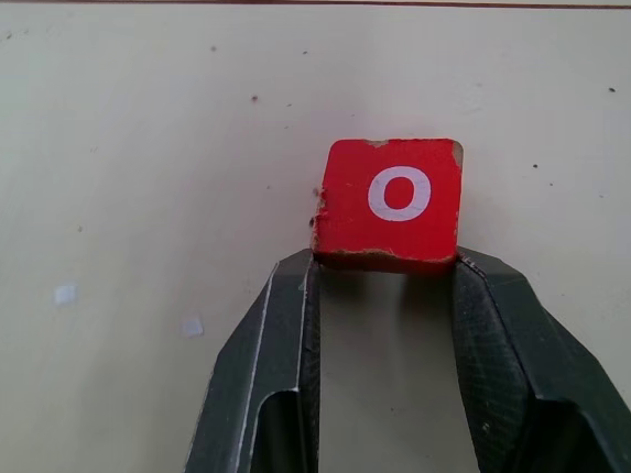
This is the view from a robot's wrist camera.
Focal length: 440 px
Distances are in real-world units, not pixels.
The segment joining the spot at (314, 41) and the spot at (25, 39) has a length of 0.106 m.
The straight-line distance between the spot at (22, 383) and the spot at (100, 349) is 0.020 m.
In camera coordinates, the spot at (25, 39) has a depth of 0.153 m.
